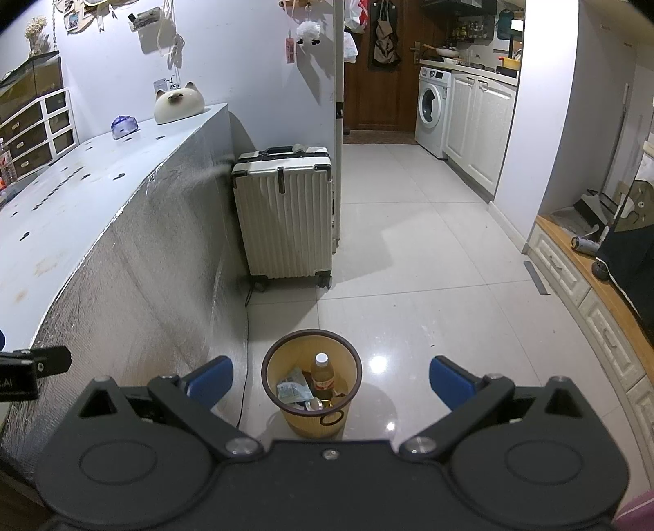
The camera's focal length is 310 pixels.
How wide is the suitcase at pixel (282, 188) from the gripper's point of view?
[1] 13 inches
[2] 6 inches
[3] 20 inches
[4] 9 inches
1
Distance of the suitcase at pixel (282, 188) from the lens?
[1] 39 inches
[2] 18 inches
1
